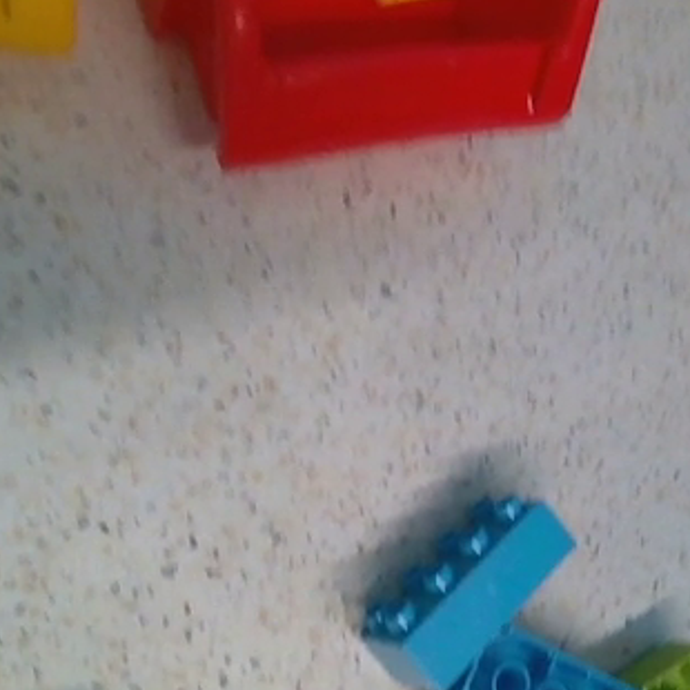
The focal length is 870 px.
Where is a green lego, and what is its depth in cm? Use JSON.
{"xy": [671, 675], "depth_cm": 29.6}
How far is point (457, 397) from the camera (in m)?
0.290
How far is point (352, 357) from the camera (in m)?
0.274
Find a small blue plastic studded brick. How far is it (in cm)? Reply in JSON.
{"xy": [459, 602], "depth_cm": 24.7}
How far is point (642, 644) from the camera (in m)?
0.313
